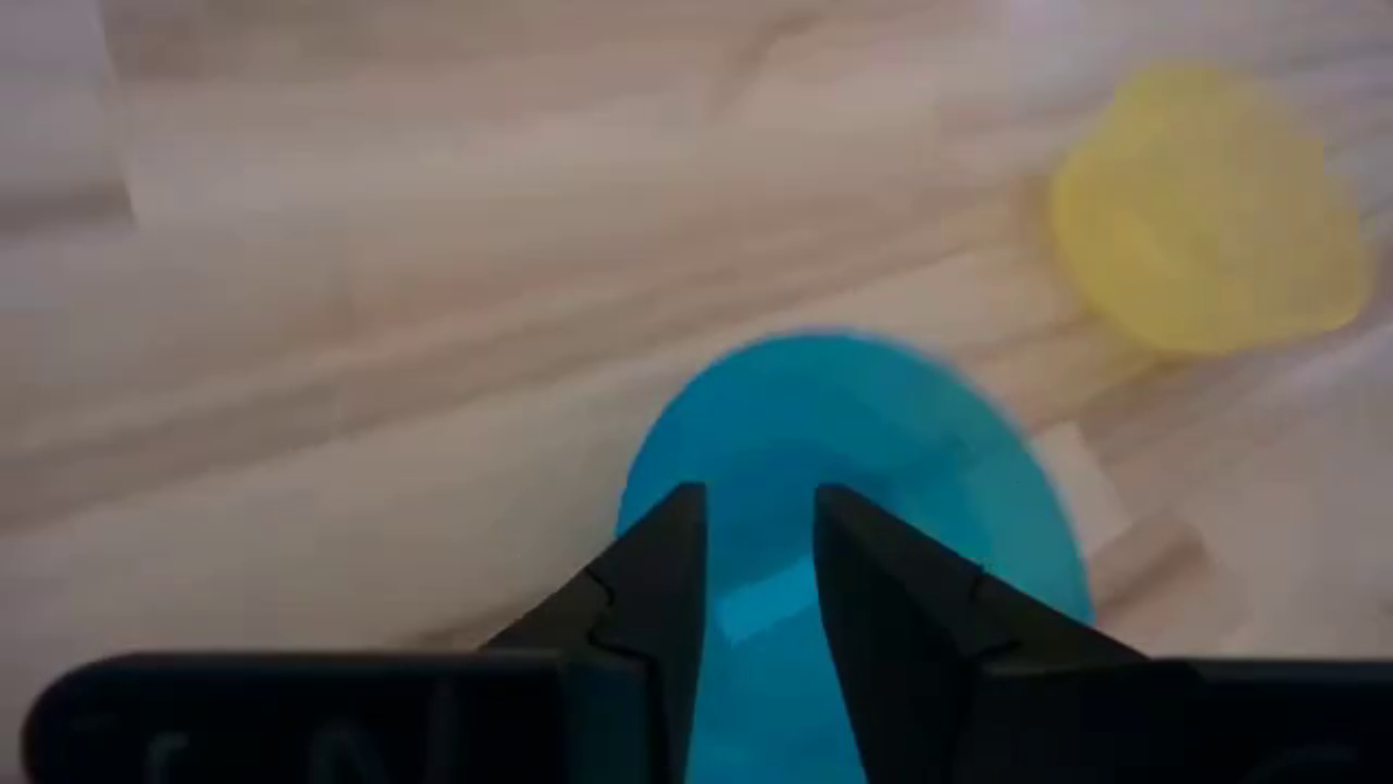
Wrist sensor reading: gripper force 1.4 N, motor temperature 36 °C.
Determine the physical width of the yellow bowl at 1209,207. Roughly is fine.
116 mm
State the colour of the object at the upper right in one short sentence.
The object at the upper right is yellow.
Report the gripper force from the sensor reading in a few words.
1.4 N
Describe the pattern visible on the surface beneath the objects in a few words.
Streaky wood grain
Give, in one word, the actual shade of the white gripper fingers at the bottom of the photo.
Black
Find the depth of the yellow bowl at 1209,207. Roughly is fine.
313 mm
